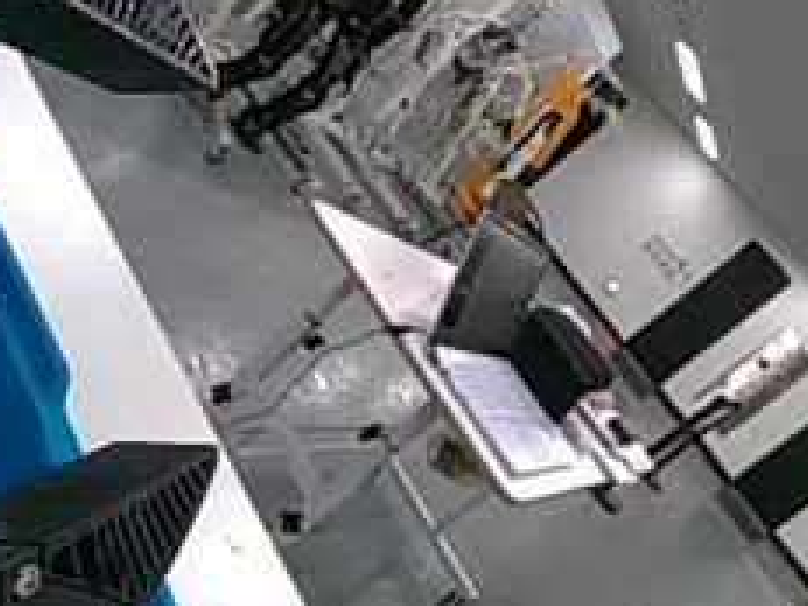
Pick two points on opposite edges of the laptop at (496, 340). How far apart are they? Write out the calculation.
Physical size ≈ 38.3 cm
Edge pixels: (481, 226), (515, 473)
Apparent size = √((515 - 481)² + (473 - 226)²) = 249 px
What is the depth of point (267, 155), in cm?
372.2
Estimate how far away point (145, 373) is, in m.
0.49
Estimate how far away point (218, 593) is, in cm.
41.1
